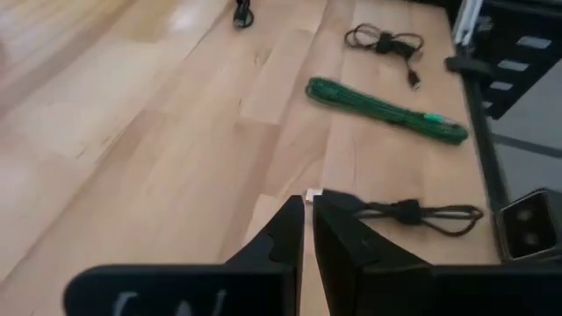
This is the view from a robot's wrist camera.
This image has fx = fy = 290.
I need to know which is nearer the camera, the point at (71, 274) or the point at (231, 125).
point at (71, 274)
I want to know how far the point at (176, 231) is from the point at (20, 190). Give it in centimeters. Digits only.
13.0
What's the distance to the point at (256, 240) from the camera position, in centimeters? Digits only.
7.0
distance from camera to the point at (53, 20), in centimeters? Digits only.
35.9
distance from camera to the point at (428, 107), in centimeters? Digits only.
32.3
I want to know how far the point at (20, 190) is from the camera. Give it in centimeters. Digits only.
22.0
